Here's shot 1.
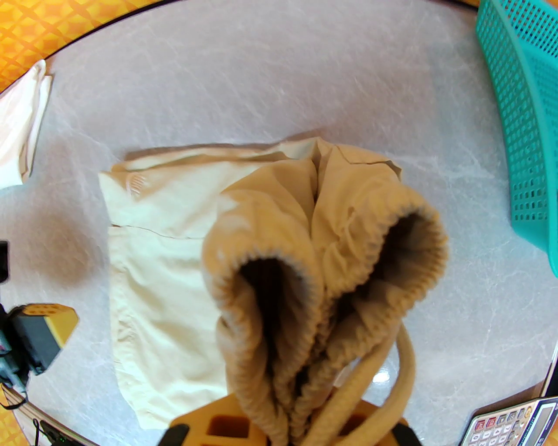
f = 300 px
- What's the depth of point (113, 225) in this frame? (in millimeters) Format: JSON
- {"value_mm": 291}
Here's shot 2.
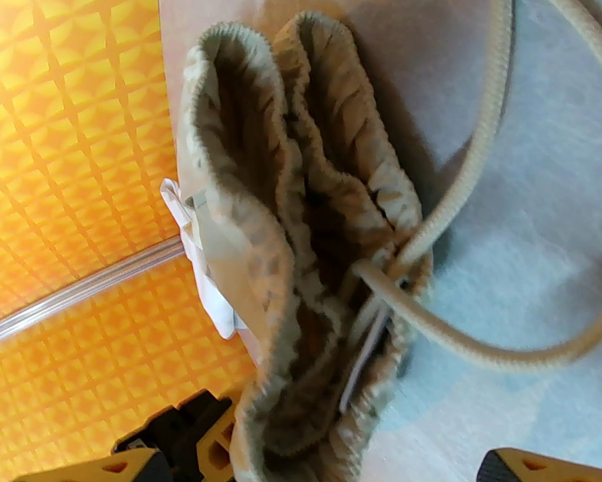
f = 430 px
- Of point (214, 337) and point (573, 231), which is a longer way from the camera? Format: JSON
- {"value": "point (214, 337)"}
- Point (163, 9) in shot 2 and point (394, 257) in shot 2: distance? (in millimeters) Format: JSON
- {"value_mm": 391}
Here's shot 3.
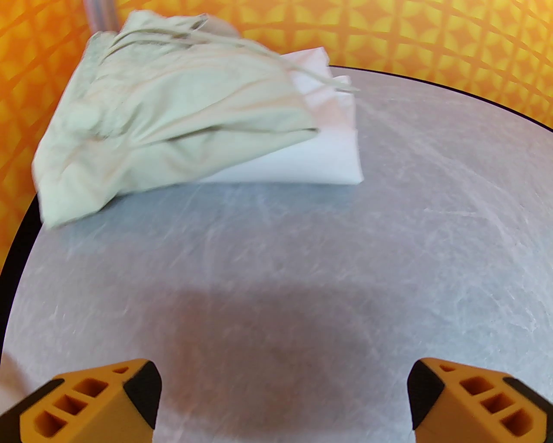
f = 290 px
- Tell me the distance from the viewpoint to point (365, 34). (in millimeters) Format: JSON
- {"value_mm": 326}
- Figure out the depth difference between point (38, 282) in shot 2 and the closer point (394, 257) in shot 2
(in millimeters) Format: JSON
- {"value_mm": 679}
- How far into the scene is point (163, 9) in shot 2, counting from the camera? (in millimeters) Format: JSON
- {"value_mm": 375}
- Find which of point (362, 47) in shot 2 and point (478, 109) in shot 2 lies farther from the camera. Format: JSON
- {"value": "point (362, 47) in shot 2"}
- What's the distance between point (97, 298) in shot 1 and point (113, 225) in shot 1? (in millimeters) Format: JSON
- {"value_mm": 94}
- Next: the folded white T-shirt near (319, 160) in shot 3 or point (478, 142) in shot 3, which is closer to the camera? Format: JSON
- {"value": "folded white T-shirt near (319, 160) in shot 3"}
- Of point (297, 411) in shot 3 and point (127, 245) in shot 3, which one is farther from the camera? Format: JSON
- {"value": "point (127, 245) in shot 3"}
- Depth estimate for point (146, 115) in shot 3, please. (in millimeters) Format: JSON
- {"value_mm": 186}
